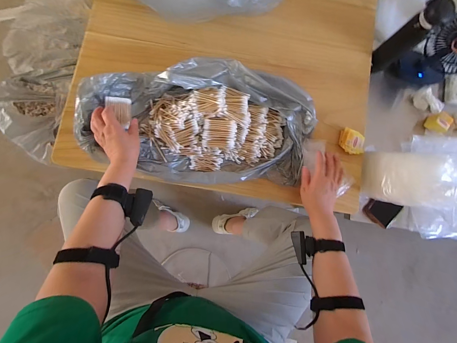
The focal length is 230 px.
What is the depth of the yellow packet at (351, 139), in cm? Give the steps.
Opposite edges: (350, 128), (350, 154)
Actual span ≈ 7.1 cm
Span in the image = 154 - 128 = 26 px
Depth = focal length × actual span / span in the image = 230 × 7.1 / 26 = 62.8 cm
